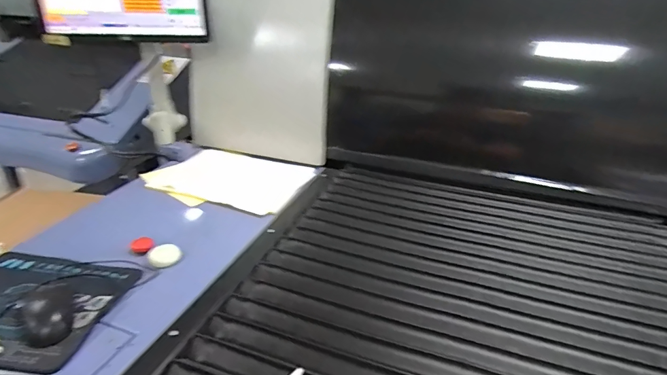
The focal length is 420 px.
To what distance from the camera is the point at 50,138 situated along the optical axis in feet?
4.768

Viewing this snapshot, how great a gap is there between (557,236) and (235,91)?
833mm

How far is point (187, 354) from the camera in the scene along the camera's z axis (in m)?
0.538

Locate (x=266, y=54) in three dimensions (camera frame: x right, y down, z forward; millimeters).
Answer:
(-174, -344, 1084)

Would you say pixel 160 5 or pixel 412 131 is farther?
pixel 412 131

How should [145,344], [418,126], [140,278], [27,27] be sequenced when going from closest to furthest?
[145,344]
[140,278]
[418,126]
[27,27]

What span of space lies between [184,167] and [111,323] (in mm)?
505

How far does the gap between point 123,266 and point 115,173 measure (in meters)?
1.086

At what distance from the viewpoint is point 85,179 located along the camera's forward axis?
1.581 meters

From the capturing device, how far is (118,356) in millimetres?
525

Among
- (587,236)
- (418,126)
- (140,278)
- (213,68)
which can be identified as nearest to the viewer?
(140,278)

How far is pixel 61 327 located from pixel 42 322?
0.023 meters

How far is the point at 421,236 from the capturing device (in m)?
0.826

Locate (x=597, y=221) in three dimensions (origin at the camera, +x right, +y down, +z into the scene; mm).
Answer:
(547, 70, 868)

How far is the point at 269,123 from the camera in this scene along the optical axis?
3.931 ft

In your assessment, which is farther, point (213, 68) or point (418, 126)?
point (418, 126)

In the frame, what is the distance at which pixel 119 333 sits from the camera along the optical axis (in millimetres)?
557

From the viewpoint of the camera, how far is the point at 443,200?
38.18 inches

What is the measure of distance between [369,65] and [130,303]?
3.544 feet

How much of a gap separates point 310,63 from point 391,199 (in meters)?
0.439

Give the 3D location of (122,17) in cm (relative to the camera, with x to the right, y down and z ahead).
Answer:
(-45.1, -36.4, 89.6)

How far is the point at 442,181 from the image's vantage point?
100.8cm

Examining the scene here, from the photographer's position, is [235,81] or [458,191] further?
[235,81]
